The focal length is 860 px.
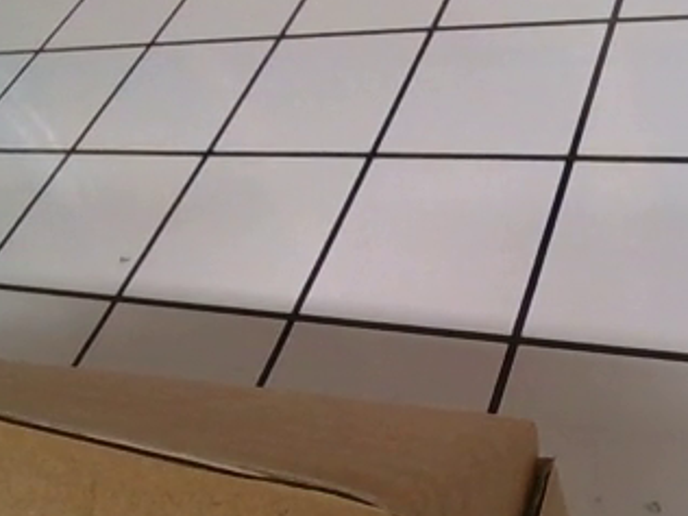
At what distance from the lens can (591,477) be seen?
27.7 cm

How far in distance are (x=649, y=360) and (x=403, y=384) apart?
0.303 feet

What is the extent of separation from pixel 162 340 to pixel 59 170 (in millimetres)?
172

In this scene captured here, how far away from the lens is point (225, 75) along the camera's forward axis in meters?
0.52

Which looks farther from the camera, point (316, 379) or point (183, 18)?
point (183, 18)

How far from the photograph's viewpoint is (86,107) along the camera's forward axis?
1.816 ft

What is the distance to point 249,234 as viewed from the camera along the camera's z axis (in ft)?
1.38

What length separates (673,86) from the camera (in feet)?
1.27

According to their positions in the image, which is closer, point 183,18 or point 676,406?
point 676,406

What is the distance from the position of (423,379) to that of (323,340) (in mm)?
51

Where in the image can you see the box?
(46, 488)

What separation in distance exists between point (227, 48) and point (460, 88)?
0.17 m

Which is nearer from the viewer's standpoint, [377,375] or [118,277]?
[377,375]

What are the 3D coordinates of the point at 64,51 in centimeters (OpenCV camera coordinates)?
(-19.0, -14.0, 61.6)

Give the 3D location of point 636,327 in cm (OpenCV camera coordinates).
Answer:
(10.8, 2.6, 30.9)

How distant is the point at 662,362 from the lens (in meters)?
0.30

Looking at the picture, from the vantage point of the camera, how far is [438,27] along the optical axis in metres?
0.48

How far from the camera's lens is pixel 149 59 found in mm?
567
